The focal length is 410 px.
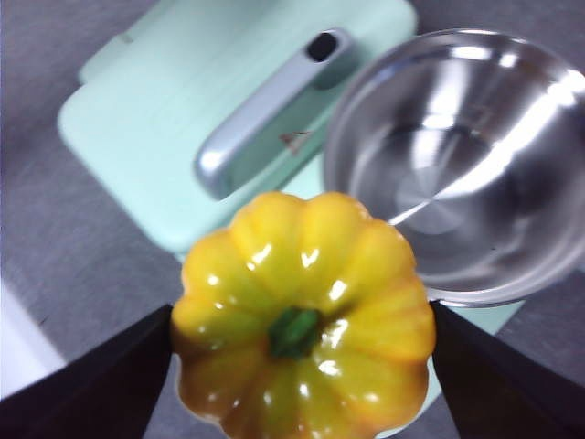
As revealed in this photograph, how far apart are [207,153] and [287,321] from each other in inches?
7.14

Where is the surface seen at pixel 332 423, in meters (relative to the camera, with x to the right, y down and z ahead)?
(0.007, 0.046, 0.092)

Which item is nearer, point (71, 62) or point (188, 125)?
point (188, 125)

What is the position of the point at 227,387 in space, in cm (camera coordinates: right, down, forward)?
(-1.7, 3.9, 9.5)

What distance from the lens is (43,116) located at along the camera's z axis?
42.4cm

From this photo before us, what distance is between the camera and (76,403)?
0.249 ft

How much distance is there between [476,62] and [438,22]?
0.18 metres

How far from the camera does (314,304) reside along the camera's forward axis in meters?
0.10

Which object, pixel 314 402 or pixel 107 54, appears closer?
pixel 314 402

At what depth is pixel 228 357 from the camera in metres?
0.10

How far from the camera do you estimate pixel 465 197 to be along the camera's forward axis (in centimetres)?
30.2

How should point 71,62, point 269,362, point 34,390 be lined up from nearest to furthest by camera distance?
point 34,390 → point 269,362 → point 71,62

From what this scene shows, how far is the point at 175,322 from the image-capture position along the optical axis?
0.10 metres

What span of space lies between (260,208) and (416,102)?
0.21 meters

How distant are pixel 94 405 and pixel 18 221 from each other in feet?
1.30

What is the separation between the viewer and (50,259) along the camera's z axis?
1.281 ft

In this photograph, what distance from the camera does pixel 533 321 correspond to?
336 mm

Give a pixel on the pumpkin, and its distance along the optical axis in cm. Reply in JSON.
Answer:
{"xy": [305, 315], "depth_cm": 10.0}
